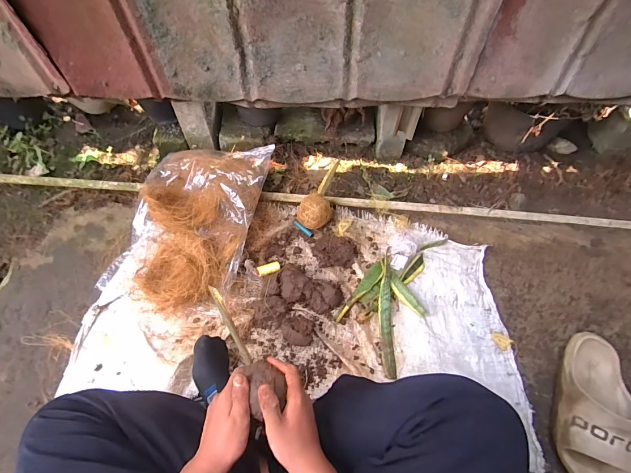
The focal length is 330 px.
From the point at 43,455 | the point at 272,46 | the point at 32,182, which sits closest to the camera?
the point at 43,455

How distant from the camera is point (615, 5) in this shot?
21.79 inches

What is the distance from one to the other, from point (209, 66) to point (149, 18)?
122mm

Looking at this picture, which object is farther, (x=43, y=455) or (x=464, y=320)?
(x=464, y=320)

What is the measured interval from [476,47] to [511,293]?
54.1 cm

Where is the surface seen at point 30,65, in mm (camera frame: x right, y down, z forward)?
(-581, -349, 644)

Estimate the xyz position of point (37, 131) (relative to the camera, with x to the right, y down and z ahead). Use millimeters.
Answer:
(-825, -311, 942)

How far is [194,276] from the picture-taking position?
2.265ft

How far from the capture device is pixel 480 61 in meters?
0.63

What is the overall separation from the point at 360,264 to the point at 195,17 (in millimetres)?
616

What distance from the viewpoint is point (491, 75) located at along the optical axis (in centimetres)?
65.3

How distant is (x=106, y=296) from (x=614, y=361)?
3.537 ft

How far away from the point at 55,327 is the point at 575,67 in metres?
1.17

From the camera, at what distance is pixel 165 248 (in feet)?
2.40

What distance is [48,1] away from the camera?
55.9 centimetres

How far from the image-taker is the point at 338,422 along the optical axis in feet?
1.65

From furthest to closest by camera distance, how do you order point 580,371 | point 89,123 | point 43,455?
point 89,123, point 580,371, point 43,455

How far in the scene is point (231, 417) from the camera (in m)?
0.43

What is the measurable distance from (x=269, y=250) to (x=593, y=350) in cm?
73.0

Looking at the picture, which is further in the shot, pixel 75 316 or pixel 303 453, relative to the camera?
pixel 75 316

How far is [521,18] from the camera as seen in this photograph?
0.57m

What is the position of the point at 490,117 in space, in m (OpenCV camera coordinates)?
(0.520, -0.354, 0.992)

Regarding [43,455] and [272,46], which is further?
[272,46]
